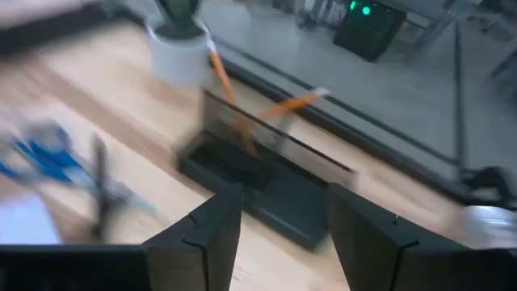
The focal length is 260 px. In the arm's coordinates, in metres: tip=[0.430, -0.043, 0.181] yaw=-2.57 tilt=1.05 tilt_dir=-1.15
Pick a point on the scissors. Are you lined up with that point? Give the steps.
Scissors: at (45, 149)
Going straight down, the gripper lands at: (222, 285)
Offset right in the image ~ -0.220 m
Offset up in the image ~ 0.133 m
Image right, in the arm's axes = (cos(yaw), sin(yaw)) = (cos(-2.57), sin(-2.57)) = (-0.841, -0.541)
Image up, in the arm's axes = (-sin(yaw), cos(yaw)) = (0.541, -0.841)
Move = offset right * image right + offset up * image up = -0.220 * (-0.841, -0.541) + 0.133 * (0.541, -0.841) = (0.257, 0.007) m
Goal = tip + move = (0.430, -0.043) + (0.257, 0.007) = (0.687, -0.036) m
Distance to move = sqrt(0.257**2 + 0.007**2) = 0.257 m
Lined up (within 0.02 m)? 0.257 >= 0.02, so no
